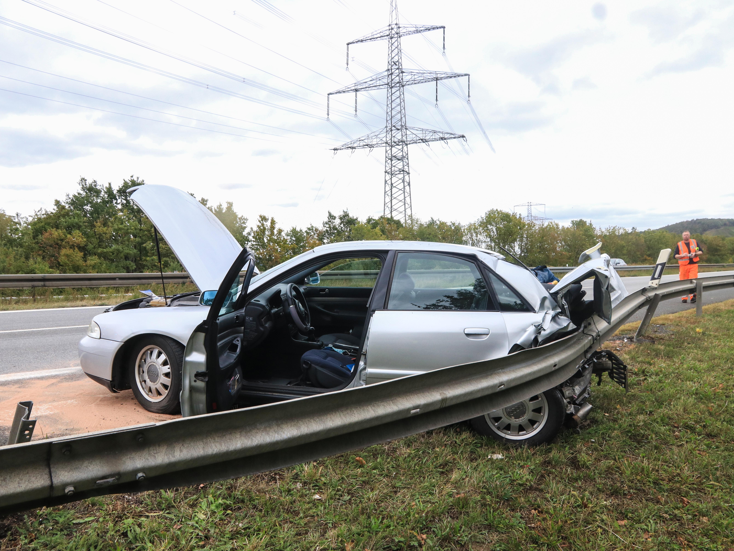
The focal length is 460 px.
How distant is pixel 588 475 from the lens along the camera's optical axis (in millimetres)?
2873

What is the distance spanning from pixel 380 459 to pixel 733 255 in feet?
281

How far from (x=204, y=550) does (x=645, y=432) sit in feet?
10.2

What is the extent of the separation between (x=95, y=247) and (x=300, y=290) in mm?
39655

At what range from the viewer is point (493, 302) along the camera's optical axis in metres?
3.28

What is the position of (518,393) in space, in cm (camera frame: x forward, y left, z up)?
(222, -72, -56)

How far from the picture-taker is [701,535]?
2.34 meters

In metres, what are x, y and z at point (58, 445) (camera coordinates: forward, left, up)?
(1.16, 0.79, -0.43)

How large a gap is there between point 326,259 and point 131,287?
43.4 feet

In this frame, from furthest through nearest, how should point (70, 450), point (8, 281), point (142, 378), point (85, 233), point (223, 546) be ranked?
point (85, 233) > point (8, 281) > point (142, 378) > point (223, 546) > point (70, 450)

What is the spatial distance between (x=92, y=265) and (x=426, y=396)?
33316 mm

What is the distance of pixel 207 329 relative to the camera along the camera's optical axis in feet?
8.49

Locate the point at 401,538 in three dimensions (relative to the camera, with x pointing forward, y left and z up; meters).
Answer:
(2.21, -0.17, -1.25)

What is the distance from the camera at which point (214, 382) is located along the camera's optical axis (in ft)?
8.83

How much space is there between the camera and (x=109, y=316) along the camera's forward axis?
3809mm

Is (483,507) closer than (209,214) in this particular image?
Yes

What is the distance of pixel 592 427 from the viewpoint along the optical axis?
140 inches

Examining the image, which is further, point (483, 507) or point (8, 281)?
point (8, 281)

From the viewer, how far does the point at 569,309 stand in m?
3.71

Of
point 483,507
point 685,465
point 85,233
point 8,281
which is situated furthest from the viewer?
point 85,233

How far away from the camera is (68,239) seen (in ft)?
116

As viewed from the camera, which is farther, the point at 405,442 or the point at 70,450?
the point at 405,442

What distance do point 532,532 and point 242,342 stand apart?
222 centimetres
